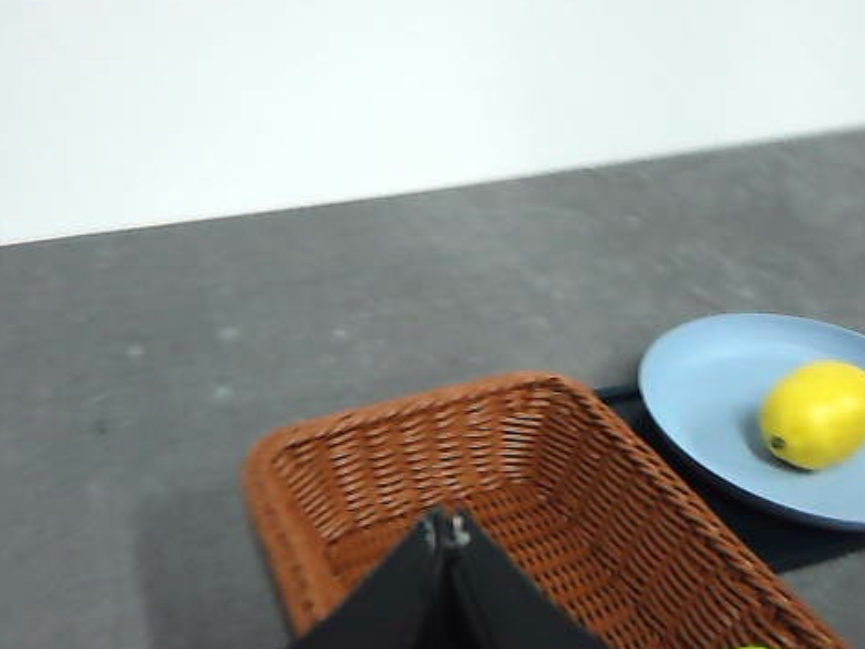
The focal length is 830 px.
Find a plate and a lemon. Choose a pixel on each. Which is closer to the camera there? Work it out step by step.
Plate: pixel (711, 369), depth ≈ 57.2 cm
Lemon: pixel (821, 413), depth ≈ 46.8 cm
Comparison: 46.8 < 57.2
Answer: lemon
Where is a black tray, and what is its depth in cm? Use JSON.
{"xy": [788, 543], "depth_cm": 45.4}
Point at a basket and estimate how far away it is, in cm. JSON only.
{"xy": [561, 483], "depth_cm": 46.0}
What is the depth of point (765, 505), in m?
0.46
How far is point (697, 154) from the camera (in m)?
0.94
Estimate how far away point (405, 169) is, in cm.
82.2
